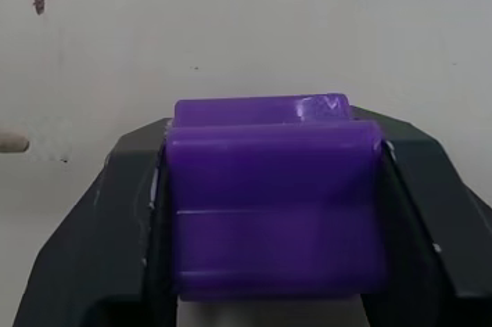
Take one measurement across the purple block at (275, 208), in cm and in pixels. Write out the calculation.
Physical size ≈ 3.0 cm
Opposite edges: (272, 98), (279, 297)
Apparent size = √((279 - 272)² + (297 - 98)²) = 199 px
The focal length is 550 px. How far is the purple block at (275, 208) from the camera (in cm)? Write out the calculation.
Distance from the camera = focal length · physical size / apparent size = 550 · 3.0 / 199 = 8.3 cm
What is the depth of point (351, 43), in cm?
11.9
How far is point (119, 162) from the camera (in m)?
0.075
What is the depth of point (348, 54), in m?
0.118
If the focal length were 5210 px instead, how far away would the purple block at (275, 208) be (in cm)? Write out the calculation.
Distance from the camera = focal length · physical size / apparent size = 5210 · 3.0 / 199 = 78.5 cm
